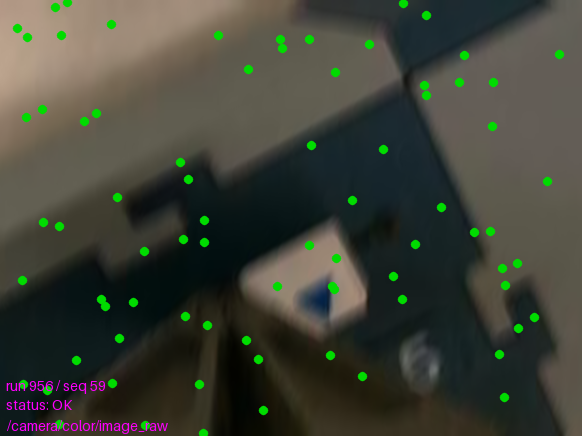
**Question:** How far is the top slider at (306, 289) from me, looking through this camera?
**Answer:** around 14.2 centimeters

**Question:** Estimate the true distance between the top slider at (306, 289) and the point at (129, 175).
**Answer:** around 3.6 centimeters

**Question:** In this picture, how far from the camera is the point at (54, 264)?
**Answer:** around 13.8 centimeters

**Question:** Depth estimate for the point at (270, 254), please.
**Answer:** around 14.7 centimeters

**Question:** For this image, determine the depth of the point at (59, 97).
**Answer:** around 21.3 centimeters

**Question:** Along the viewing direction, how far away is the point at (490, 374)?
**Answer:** around 16.6 centimeters

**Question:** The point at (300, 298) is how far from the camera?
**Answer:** around 14.2 centimeters

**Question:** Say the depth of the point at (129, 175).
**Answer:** around 13.8 centimeters

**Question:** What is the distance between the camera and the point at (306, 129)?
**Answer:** around 14.3 centimeters

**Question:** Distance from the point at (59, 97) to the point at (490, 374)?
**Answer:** around 12.6 centimeters

